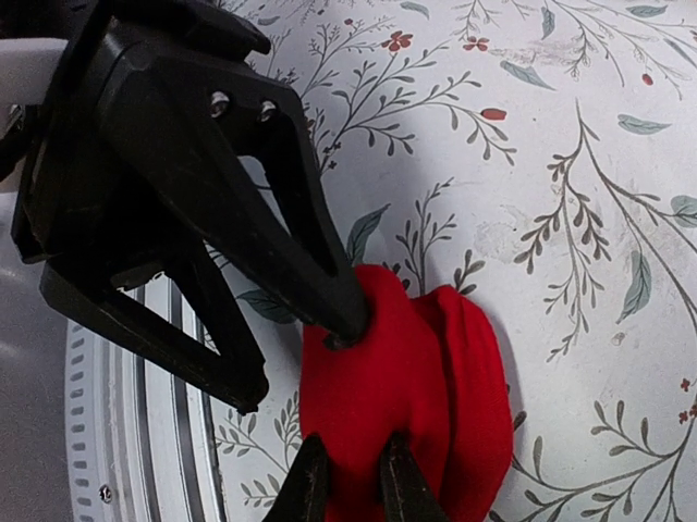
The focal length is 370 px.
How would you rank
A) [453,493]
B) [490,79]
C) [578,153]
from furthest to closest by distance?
[490,79]
[578,153]
[453,493]

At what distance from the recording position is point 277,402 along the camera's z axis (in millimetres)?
131

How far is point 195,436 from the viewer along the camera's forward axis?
137mm

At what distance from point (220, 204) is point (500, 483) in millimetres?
107

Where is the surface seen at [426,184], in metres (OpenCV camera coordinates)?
(0.030, -0.029, 0.143)

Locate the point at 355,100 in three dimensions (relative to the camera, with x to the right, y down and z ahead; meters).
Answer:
(0.003, -0.080, 0.177)

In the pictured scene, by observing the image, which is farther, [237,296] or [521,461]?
[237,296]

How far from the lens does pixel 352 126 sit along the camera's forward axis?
170 millimetres

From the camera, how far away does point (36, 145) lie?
2.87 inches

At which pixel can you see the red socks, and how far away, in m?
[436, 393], 0.094 m

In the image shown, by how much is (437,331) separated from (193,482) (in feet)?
0.399

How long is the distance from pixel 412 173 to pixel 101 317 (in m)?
0.124

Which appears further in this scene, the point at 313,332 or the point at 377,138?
the point at 377,138

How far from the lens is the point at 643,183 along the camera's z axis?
0.358ft

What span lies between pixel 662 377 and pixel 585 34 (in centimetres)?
16.8

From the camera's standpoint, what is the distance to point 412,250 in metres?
0.135

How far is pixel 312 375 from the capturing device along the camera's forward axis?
9.7cm

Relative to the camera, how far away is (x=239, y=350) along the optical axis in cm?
11.3
